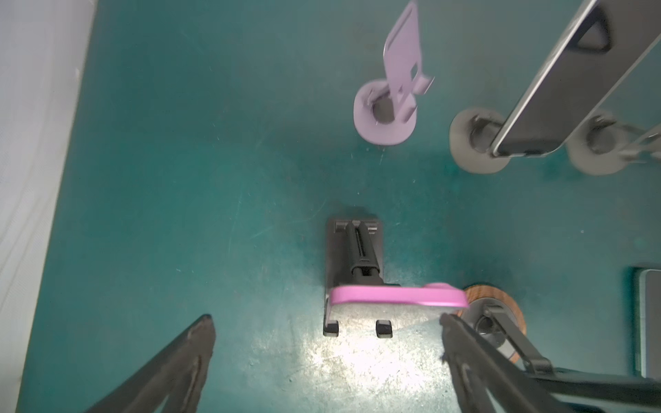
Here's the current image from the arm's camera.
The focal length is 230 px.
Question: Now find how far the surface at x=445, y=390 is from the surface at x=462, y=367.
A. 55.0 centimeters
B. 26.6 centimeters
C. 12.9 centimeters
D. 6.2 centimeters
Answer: B.

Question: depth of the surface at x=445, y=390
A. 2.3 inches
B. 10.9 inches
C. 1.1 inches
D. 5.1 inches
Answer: B.

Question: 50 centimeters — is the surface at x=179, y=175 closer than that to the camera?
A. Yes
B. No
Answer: A.

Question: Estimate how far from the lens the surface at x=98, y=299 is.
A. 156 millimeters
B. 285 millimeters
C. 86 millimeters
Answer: B.

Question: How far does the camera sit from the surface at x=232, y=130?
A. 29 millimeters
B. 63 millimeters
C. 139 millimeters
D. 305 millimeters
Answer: D.

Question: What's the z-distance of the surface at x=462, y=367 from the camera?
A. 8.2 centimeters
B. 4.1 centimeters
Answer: A.

